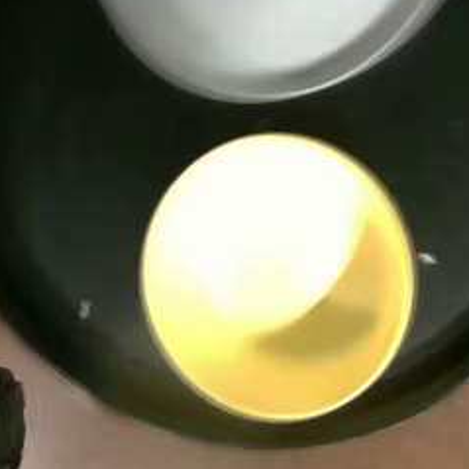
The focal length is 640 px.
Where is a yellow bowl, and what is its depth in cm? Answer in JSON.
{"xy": [269, 281], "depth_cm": 30.9}
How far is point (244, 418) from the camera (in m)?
0.317
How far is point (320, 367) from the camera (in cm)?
28.9
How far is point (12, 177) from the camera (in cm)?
36.3
